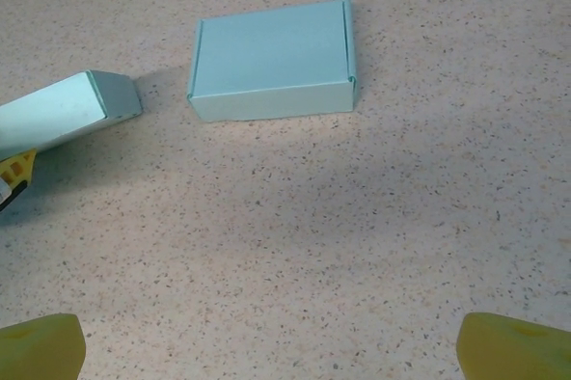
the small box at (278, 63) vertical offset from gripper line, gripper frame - 2.6 cm up.
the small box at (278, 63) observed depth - 34.2 cm.
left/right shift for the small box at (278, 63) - 1.0 cm to the right.
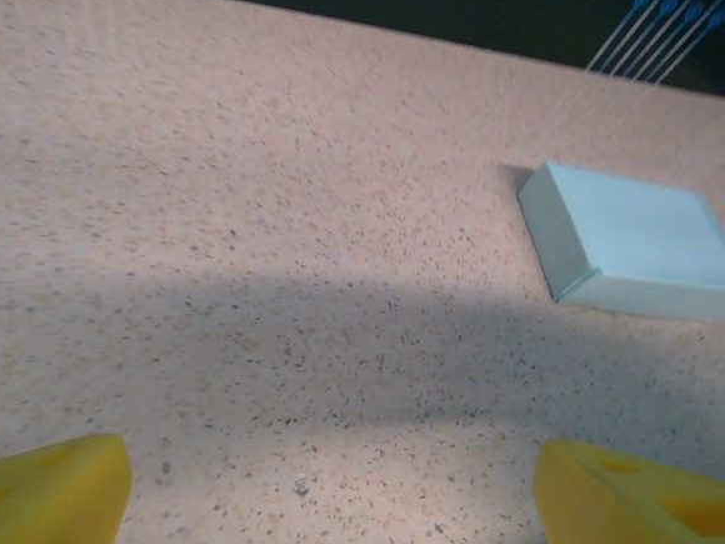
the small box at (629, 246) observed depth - 33.9 cm.
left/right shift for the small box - 20.8 cm to the right.
